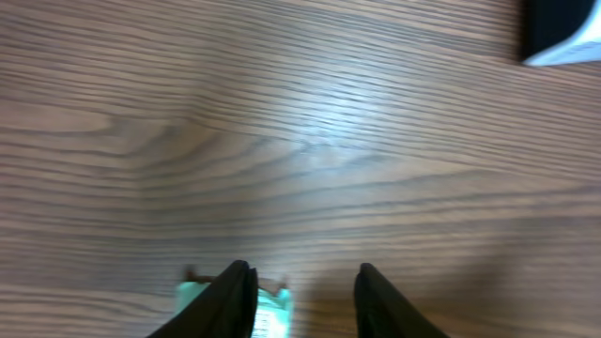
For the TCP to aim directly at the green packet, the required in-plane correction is 18 millimeters to the left and 107 millimeters down.
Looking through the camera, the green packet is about 213 millimeters away.
